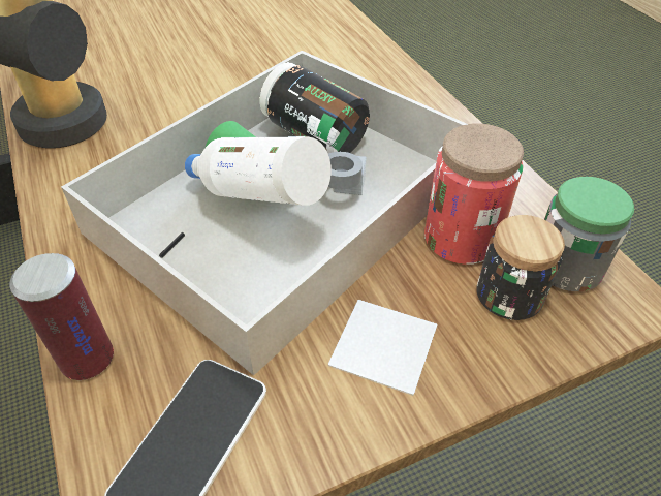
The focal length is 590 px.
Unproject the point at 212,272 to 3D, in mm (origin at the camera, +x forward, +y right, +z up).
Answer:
(671, -135, -28)

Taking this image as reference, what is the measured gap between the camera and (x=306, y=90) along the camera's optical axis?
76.0cm

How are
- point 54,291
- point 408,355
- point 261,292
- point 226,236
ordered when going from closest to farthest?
point 54,291 < point 408,355 < point 261,292 < point 226,236

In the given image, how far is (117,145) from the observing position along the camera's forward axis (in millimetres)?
836

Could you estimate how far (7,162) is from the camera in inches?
71.07

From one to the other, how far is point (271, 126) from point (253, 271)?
27.8 centimetres

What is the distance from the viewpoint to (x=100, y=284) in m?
0.662

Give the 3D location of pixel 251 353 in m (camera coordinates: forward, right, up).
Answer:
(0.558, -0.075, -0.100)

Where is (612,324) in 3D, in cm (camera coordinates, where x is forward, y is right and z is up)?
(62.8, 29.7, -8.1)

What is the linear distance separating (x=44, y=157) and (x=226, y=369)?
451 mm

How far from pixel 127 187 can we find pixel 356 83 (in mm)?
340

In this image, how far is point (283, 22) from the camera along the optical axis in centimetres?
108.8

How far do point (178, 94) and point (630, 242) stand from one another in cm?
155.7

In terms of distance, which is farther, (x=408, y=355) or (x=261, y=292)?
(x=261, y=292)

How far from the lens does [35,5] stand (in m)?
0.721

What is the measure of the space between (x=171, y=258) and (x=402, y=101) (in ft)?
1.190

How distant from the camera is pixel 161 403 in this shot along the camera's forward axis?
56.3 cm

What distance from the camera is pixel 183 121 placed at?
0.749 meters

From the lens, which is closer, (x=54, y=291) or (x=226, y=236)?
(x=54, y=291)

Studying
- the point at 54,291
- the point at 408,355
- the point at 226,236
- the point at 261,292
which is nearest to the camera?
the point at 54,291

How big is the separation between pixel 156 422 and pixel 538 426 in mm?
1181

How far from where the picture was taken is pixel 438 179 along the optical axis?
2.059 feet
